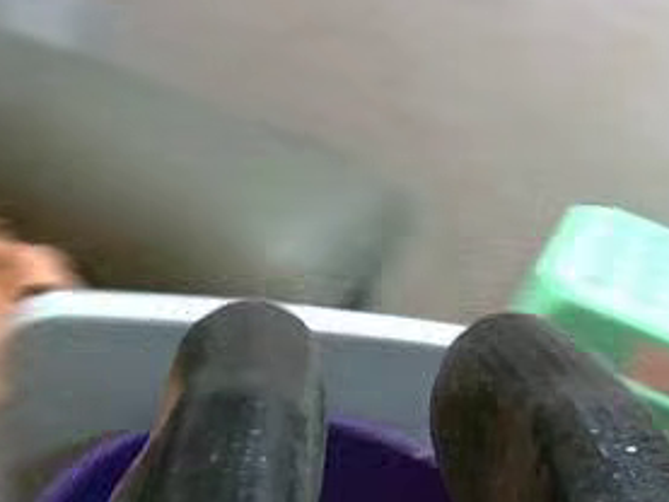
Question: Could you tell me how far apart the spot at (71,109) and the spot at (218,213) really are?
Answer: Approx. 20.0 cm

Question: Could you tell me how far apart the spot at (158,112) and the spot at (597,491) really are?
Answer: Approx. 92.3 cm

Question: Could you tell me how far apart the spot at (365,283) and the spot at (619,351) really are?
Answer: Approx. 22.6 cm

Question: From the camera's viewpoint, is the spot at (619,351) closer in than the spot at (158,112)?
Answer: Yes

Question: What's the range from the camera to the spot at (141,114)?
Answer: Approx. 94.6 cm

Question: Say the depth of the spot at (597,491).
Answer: Approx. 6.6 cm

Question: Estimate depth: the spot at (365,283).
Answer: Approx. 87.9 cm

